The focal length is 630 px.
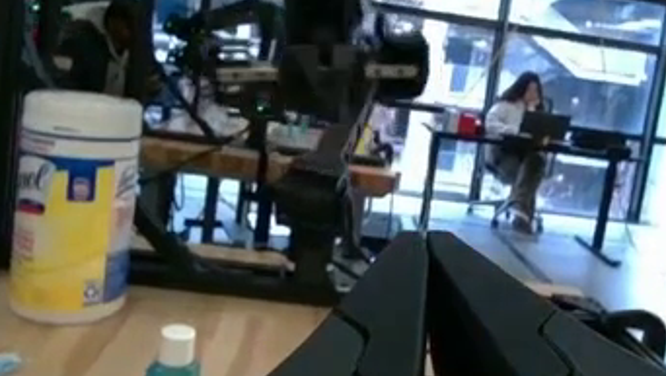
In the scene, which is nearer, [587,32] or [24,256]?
[24,256]

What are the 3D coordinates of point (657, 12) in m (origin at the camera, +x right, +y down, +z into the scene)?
(2.500, -1.350, 4.644)

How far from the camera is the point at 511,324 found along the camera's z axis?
71 mm

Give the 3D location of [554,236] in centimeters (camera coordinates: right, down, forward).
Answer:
(161.7, 35.5, 455.2)

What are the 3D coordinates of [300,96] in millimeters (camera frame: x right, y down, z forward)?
(-26, -77, 528)

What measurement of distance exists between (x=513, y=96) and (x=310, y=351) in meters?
4.737

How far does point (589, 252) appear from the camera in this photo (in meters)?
4.245

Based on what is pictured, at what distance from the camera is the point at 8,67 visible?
687mm

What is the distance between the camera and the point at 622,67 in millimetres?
4726

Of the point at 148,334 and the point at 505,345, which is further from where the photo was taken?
the point at 148,334

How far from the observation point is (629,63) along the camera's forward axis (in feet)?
15.478

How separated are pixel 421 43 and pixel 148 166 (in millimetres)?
1302

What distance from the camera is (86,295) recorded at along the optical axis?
2.023 ft

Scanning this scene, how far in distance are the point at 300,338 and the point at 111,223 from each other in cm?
21.6

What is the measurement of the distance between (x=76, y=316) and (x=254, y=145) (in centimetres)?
115.5

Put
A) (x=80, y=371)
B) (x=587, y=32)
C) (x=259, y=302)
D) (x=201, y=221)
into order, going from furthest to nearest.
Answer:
(x=587, y=32) > (x=201, y=221) > (x=259, y=302) > (x=80, y=371)

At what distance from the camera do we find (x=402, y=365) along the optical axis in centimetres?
6.4

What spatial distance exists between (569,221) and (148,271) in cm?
442.4

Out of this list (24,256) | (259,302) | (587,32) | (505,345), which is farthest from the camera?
(587,32)

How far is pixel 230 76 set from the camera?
52.9 cm

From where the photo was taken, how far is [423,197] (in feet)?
14.825

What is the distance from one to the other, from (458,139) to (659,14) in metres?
1.935

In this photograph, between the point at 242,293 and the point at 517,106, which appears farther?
the point at 517,106
